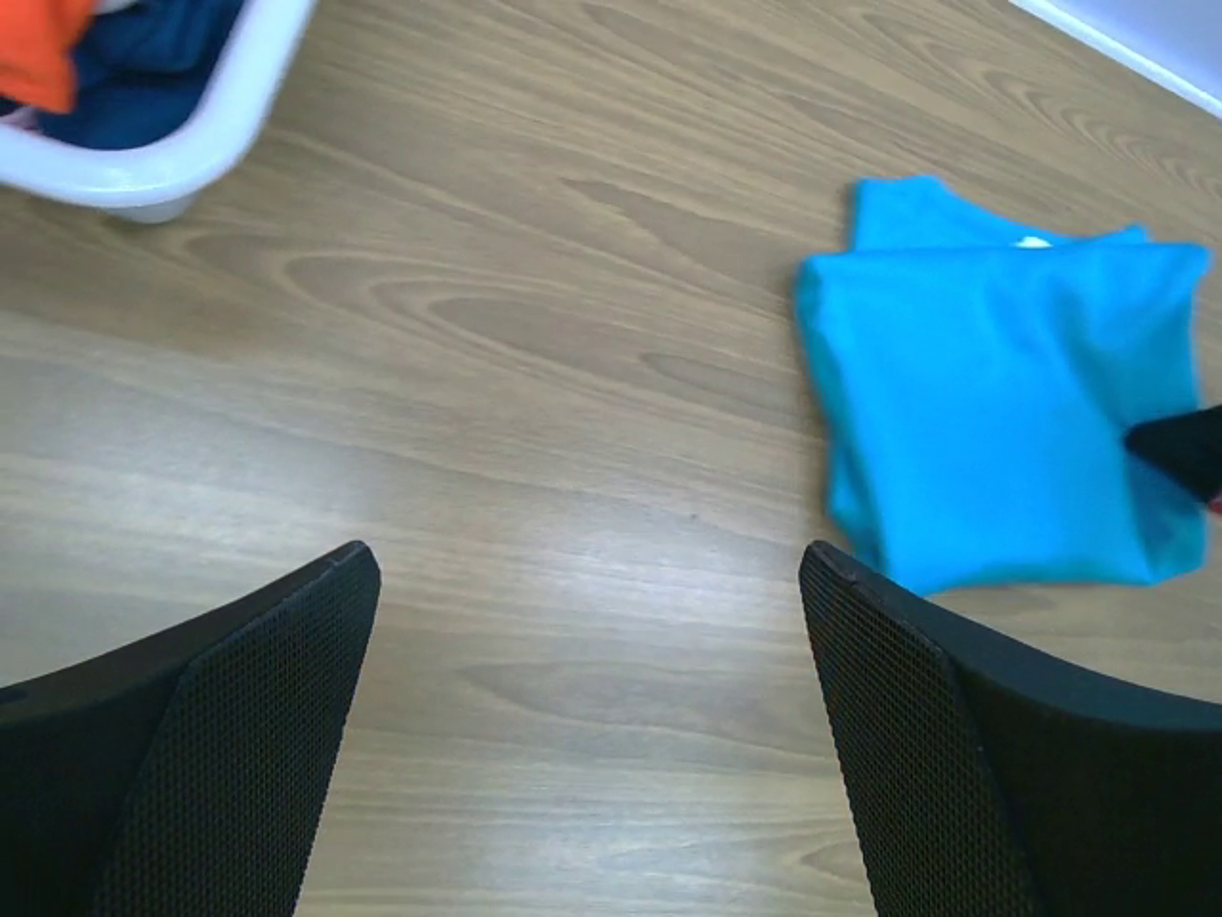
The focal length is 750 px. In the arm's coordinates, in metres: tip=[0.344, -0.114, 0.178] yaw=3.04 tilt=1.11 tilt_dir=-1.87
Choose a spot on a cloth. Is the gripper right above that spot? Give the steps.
Cloth: at (986, 362)
Where the gripper would land: (451, 589)
Gap right in the image ≈ 0.270 m
Gap up in the image ≈ 0.120 m
Image right, in the arm's axes = (cos(yaw), sin(yaw)) = (cos(3.04), sin(3.04)) = (-0.995, 0.101)
Image up, in the arm's axes = (-sin(yaw), cos(yaw)) = (-0.101, -0.995)
Move = gap right × image right + gap up × image up = 0.270 × (-0.995, 0.101) + 0.120 × (-0.101, -0.995) = (-0.281, -0.092) m
Target = tip + move = (0.344, -0.114) + (-0.281, -0.092) = (0.063, -0.206) m
Distance to move = √((-0.281)² + (-0.092)²) = 0.296 m
Lined up (within 0.02 m)? 0.296 ≥ 0.02, so no
